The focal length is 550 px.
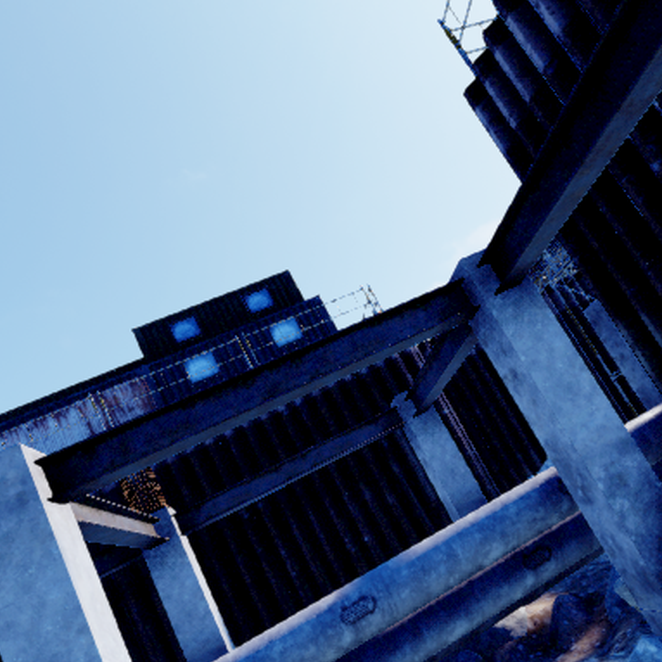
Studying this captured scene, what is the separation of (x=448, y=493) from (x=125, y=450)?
20.6ft

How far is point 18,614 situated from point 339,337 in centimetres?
352

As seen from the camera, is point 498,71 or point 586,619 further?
point 498,71

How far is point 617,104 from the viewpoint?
3565 mm

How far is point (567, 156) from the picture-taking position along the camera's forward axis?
4165 mm

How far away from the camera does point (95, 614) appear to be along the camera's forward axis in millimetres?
4618

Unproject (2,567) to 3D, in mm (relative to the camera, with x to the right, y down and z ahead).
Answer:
(-2532, 1886, 4558)

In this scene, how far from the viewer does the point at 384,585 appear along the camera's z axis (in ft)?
20.8

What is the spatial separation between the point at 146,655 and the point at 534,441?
536 inches

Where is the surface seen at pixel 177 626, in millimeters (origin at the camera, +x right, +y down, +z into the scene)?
(-2400, 4734, 8764)

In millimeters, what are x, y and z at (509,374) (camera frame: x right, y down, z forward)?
(1941, 485, 5754)

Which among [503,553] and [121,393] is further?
[121,393]

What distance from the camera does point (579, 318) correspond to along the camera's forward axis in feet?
69.1

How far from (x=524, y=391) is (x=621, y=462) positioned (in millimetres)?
1180

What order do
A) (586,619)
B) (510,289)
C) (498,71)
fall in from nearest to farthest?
1. (510,289)
2. (586,619)
3. (498,71)

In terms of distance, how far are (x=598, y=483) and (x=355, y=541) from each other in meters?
9.94

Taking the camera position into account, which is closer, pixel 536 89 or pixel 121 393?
pixel 536 89

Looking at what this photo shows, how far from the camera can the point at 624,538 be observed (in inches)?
188

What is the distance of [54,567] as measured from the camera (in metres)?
4.56

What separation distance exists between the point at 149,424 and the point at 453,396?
15501mm

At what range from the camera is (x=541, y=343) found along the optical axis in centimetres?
548

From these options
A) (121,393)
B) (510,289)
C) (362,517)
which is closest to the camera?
(510,289)

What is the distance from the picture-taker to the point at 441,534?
265 inches
